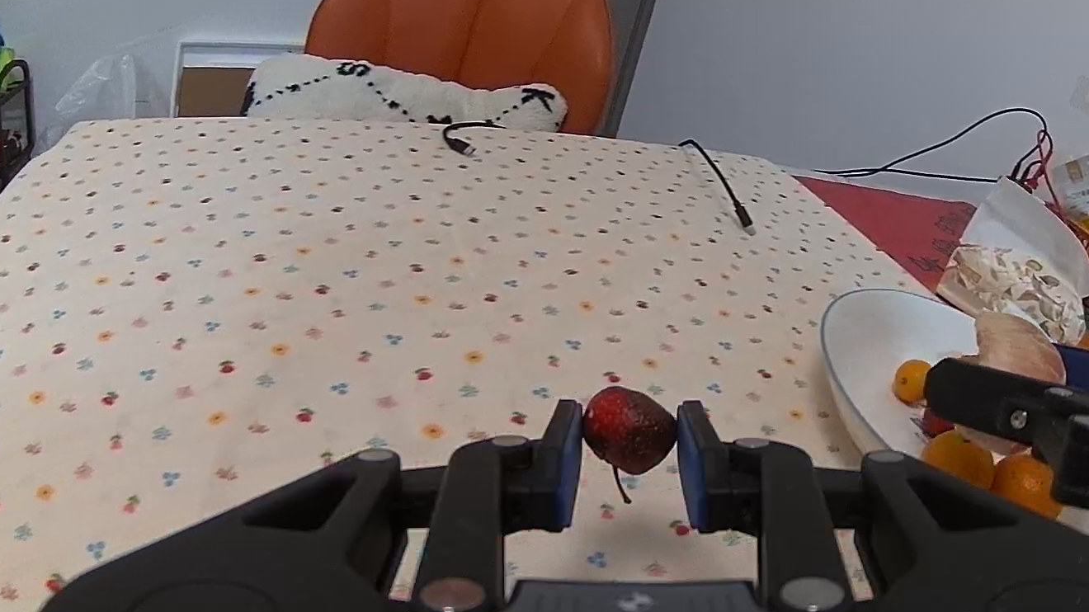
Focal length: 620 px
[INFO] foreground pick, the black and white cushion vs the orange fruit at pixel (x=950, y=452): The orange fruit
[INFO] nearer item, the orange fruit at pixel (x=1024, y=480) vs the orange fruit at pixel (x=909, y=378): The orange fruit at pixel (x=1024, y=480)
